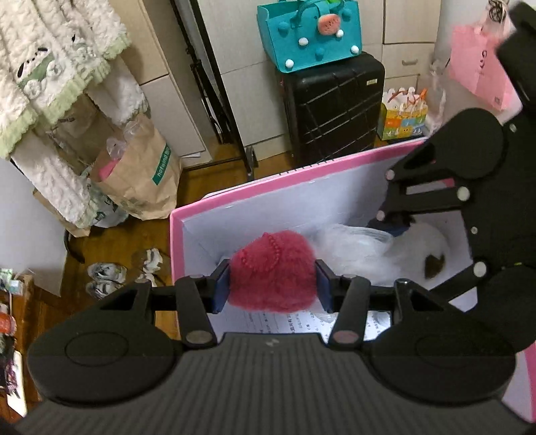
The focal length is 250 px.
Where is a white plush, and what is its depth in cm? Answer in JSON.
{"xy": [432, 247], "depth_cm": 15.1}
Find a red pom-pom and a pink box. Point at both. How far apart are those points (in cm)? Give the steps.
Red pom-pom: at (272, 273), depth: about 13.3 cm
Pink box: at (188, 218), depth: about 17.1 cm
Offset across the image: about 6.6 cm
Depth offset = 17.1 - 13.3 = 3.8 cm
Straight-line distance = sqrt(offset across the image^2 + depth offset^2) = sqrt(6.6^2 + 3.8^2) = 7.6 cm
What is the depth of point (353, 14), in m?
0.55
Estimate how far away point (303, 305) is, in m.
0.14
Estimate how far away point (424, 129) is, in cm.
108.6
